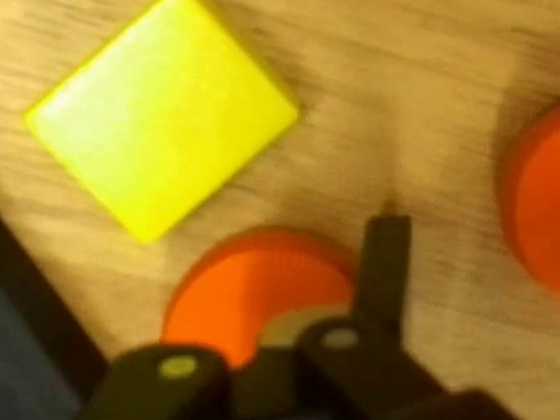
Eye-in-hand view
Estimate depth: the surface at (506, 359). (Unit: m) The camera is 0.184 m from the surface at (506, 359).
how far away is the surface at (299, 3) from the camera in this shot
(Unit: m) I'd say 0.165 m.
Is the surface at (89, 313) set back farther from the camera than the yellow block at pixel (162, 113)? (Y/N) Y
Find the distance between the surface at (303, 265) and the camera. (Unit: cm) About 16.7 cm from the camera.
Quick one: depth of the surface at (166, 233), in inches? Roughly 7.0 in from the viewpoint.
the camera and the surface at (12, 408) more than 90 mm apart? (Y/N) Y
